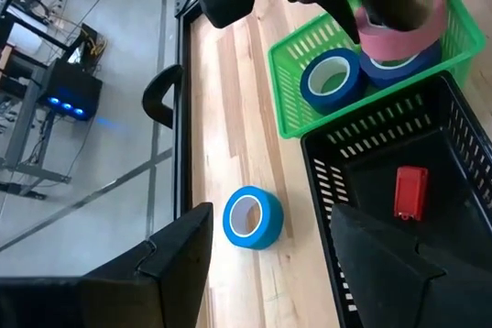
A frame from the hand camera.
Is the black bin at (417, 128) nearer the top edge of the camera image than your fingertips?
yes
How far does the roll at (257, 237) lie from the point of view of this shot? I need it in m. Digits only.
0.279
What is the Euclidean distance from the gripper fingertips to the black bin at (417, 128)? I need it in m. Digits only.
0.181
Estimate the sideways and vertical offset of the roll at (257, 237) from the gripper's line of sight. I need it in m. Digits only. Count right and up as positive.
[-0.006, -0.102]
